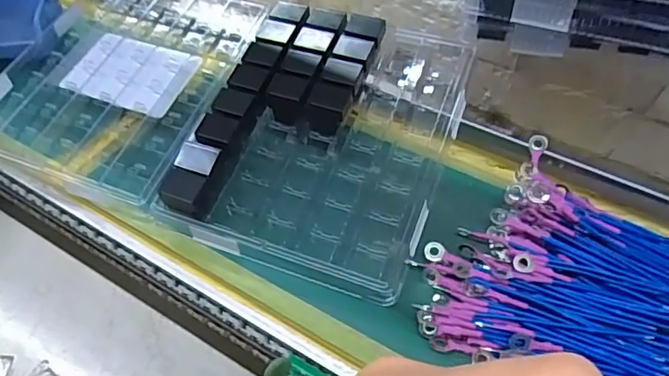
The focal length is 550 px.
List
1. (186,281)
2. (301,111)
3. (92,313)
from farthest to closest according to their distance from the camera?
(92,313), (301,111), (186,281)

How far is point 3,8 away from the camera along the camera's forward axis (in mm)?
529

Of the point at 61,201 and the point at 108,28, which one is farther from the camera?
the point at 108,28

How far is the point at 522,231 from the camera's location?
0.362 meters

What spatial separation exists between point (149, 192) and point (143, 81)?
0.119 metres

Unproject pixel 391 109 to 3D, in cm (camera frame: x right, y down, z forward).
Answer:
(4.3, -5.8, 40.9)

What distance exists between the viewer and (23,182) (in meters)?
0.419

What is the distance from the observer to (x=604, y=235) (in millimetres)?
355

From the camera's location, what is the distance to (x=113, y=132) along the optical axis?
42.1 cm

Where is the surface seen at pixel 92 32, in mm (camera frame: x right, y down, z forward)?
(-213, -137, 479)

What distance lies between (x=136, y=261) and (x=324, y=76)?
186mm

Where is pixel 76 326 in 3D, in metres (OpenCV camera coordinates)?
(-0.220, 0.118, 0.457)

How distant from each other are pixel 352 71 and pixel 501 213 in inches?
5.70

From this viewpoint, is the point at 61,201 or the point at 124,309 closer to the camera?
the point at 61,201

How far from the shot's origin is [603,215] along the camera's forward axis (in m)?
0.374

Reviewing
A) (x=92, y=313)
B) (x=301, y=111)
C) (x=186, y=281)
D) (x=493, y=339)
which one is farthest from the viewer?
(x=92, y=313)

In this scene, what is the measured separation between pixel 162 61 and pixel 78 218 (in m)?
0.147

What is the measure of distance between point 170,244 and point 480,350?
210 millimetres

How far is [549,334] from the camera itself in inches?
12.40

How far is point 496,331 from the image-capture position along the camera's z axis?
31.4cm

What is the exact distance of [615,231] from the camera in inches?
14.14

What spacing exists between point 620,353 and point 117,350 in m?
0.367

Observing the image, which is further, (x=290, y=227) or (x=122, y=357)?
(x=122, y=357)
